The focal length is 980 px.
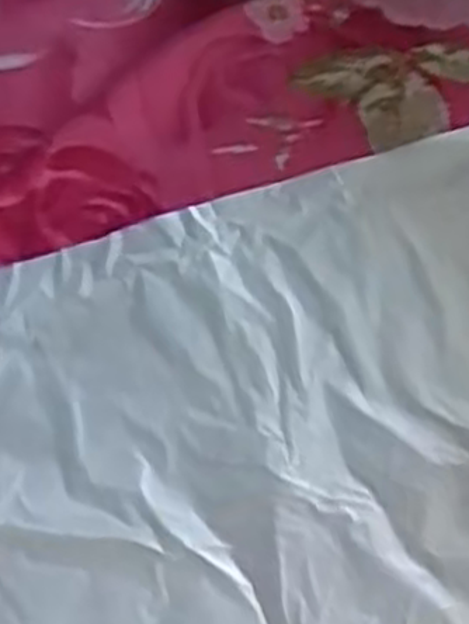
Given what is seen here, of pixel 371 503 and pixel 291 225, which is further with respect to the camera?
pixel 291 225

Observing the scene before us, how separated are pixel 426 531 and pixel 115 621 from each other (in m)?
0.113

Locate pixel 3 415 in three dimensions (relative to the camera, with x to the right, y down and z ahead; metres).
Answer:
(-0.091, 0.040, 0.391)

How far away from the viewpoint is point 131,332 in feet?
1.363

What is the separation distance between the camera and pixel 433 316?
0.417 m

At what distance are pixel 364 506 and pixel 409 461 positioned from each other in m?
0.026

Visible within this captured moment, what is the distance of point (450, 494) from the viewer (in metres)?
0.363

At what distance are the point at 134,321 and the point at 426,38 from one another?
24.2cm

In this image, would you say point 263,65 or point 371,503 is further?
point 263,65

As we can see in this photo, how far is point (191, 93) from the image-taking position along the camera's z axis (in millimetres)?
507

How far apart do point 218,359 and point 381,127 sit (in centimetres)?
16.6

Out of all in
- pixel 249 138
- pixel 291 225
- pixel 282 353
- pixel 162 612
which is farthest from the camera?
pixel 249 138

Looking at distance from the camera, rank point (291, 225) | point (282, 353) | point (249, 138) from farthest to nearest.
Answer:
point (249, 138) > point (291, 225) > point (282, 353)

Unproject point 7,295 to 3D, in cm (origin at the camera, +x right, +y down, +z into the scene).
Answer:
(-9.7, -0.7, 42.4)

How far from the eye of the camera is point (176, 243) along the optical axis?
1.435 feet

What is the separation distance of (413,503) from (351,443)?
3.3cm

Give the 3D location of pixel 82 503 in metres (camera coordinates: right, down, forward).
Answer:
(-0.056, 0.070, 0.365)

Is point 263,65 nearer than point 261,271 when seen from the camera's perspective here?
No

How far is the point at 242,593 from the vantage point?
341 millimetres

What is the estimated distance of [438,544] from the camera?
0.352 metres

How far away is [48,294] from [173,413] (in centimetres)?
7.9

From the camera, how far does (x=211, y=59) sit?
52.2 cm

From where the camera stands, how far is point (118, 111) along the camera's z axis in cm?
49.2
